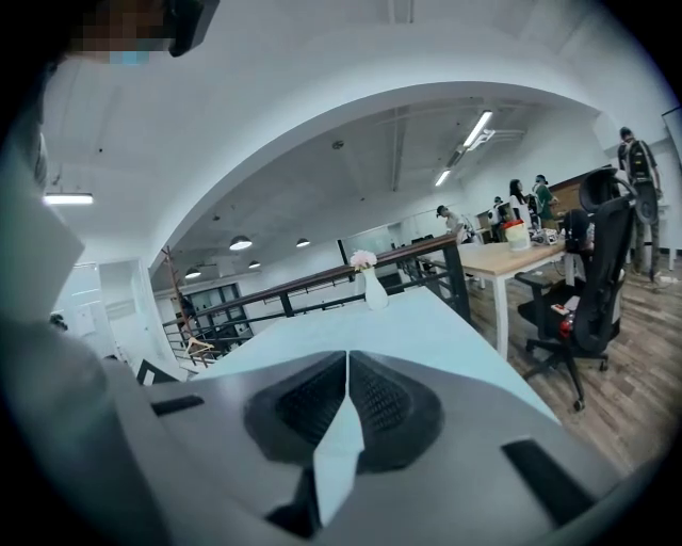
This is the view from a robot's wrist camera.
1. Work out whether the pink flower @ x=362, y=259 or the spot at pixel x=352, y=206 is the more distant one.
the spot at pixel x=352, y=206
